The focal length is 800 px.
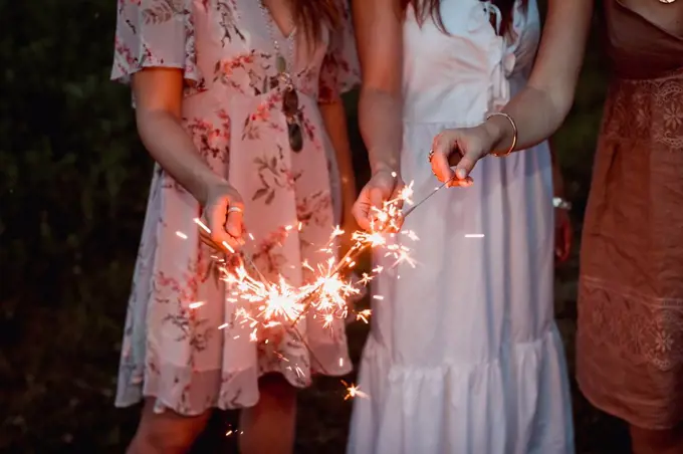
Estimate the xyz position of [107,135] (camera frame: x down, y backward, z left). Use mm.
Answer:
(-303, -2629, 770)

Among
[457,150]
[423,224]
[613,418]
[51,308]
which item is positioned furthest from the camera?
[51,308]

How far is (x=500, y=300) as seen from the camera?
3.95ft

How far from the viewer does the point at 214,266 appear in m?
1.19

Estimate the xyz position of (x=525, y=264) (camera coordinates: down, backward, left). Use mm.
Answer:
(58, -1220, -282)

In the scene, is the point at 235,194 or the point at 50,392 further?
the point at 50,392

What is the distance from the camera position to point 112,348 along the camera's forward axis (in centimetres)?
251

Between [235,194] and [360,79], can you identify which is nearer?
[235,194]

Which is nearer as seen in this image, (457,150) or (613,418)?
(457,150)

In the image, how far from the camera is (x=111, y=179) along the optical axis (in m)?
2.62

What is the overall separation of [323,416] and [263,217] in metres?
1.14

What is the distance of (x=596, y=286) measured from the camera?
1299 millimetres

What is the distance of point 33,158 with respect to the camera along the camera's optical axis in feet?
8.46

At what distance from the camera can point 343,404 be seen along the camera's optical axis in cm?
225

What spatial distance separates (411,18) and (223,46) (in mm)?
276

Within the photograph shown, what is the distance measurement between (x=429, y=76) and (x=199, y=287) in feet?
1.51

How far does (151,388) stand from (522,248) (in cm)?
60

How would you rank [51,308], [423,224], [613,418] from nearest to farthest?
1. [423,224]
2. [613,418]
3. [51,308]

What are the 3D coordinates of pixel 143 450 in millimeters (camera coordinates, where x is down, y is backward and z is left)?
(349, -1245, 310)

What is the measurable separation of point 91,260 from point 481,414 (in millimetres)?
1794

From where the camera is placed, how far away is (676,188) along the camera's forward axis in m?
1.16

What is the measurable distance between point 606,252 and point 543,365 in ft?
0.68

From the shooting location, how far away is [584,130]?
2.77 meters
